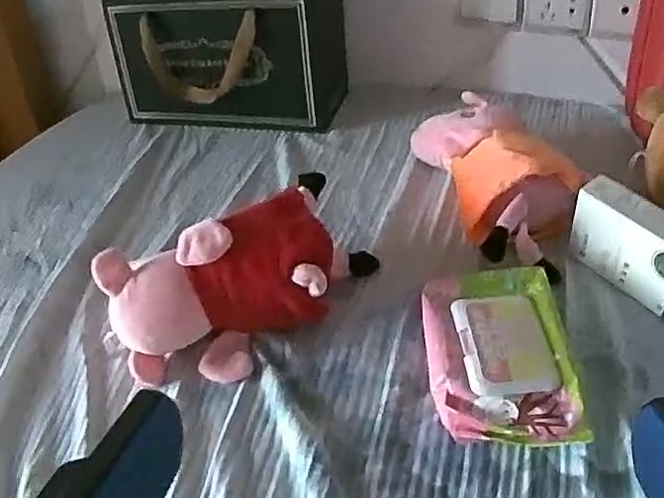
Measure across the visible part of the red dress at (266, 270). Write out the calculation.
Actual size ≈ 10.6 cm
Edge pixels: (200, 301), (331, 241)
Size in pixels = √((331 − 200)² + (301 − 241)²) = 144 px
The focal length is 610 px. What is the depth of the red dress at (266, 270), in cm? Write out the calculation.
Distance from the camera = focal length × actual size / size in pixels = 610 × 10.6 / 144 = 44.9 cm
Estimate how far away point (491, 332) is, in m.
0.422
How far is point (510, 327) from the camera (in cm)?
42.6
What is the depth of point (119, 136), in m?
0.702
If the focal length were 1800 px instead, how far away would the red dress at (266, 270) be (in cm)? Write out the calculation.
Distance from the camera = focal length × actual size / size in pixels = 1800 × 10.6 / 144 = 132.5 cm
